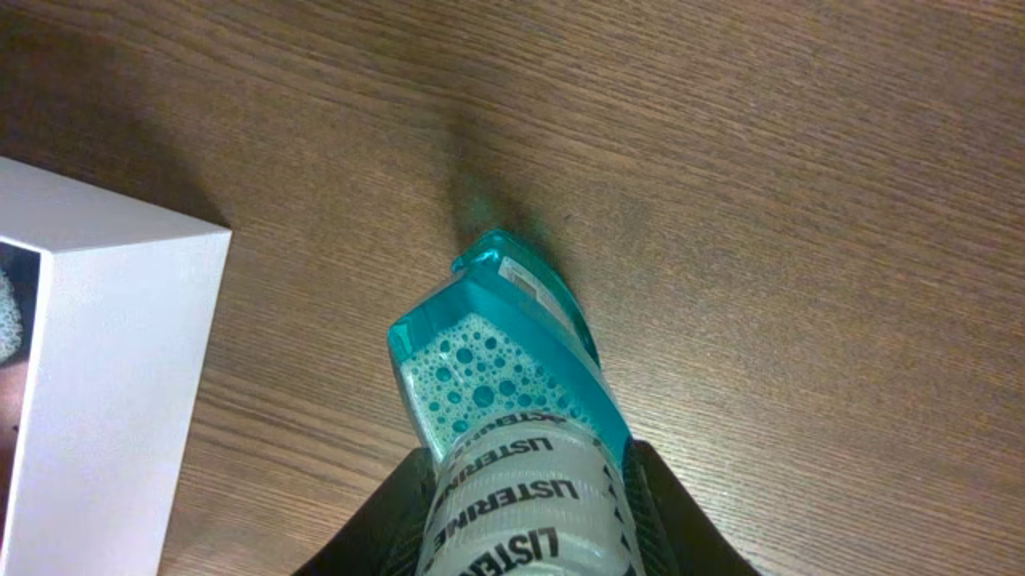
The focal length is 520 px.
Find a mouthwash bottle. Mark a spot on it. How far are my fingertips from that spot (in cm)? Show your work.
Where the fingertips would meet: at (506, 477), depth ≈ 9.5 cm
Mouthwash bottle: at (506, 394), depth ≈ 9.8 cm
Forward = object depth - fingertip depth = 9.8 - 9.5 = 0.3 cm
Right of the fingertips ≈ 0.0 cm
Down from the fingertips ≈ -1.4 cm
Total distance = √(forward² + right² + down²) = √(0.3² + 0.0² + (-1.4)²) = 1.4 cm
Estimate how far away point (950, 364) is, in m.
0.236
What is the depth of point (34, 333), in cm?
14.3
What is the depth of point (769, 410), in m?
0.241
